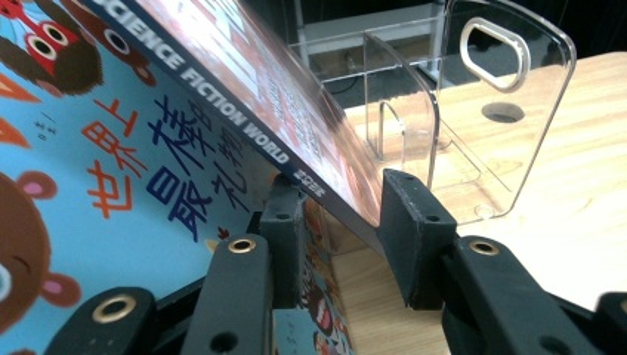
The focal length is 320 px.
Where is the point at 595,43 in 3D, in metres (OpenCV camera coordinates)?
(1.039, -0.497, 1.175)

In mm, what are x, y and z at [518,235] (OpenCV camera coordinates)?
(164, 46, 255)

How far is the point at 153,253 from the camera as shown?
94mm

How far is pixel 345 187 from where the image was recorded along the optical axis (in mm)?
118

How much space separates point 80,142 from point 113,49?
0.193ft

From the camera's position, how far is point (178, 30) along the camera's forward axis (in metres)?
0.065

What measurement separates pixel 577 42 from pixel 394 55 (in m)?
1.402

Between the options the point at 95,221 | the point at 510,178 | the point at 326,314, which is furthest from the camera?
the point at 510,178

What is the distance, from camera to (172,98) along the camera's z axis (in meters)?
0.152

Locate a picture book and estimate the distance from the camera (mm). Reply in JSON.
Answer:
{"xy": [89, 170], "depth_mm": 89}

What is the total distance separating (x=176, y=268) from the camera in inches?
3.94

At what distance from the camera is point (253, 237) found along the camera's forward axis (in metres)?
0.072

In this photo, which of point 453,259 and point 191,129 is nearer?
point 453,259

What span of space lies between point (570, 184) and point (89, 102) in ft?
1.178

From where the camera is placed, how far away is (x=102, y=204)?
87 millimetres

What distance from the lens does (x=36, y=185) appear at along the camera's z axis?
7.4 centimetres

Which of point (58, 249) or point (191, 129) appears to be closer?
point (58, 249)

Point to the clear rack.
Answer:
(472, 117)

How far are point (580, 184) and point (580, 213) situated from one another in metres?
0.039
